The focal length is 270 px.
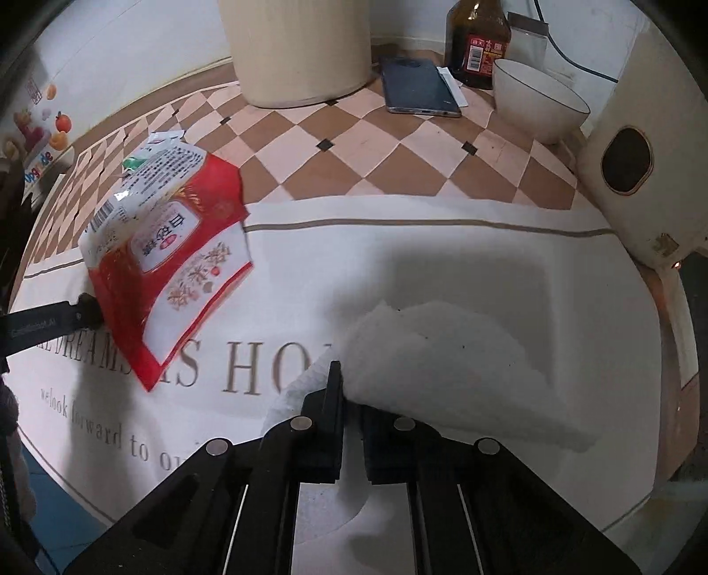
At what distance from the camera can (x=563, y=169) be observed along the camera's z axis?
0.146 metres

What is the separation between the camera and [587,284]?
0.116 meters

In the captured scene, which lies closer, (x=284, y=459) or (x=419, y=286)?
(x=284, y=459)

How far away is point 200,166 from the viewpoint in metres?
0.171

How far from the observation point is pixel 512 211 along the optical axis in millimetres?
136

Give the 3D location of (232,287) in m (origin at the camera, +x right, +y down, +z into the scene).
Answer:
(-0.062, -0.005, 0.129)

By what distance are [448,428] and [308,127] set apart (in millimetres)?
208

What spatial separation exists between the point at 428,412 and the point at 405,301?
1.94 inches

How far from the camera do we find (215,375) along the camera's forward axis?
0.372ft

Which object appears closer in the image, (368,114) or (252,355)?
(252,355)

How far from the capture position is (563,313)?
0.373 ft

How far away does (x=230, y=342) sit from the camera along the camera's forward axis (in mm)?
119

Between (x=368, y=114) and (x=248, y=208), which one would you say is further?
(x=368, y=114)

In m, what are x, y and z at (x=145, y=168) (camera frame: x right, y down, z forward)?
(-0.197, -0.121, 0.181)

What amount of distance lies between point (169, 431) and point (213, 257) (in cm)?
9.6

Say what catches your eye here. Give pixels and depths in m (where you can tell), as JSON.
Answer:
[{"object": "cream bin", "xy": [301, 49]}, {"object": "white tissue", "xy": [447, 363], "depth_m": 0.106}]

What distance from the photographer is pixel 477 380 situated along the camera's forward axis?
10.2 cm

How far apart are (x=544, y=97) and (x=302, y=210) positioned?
191mm
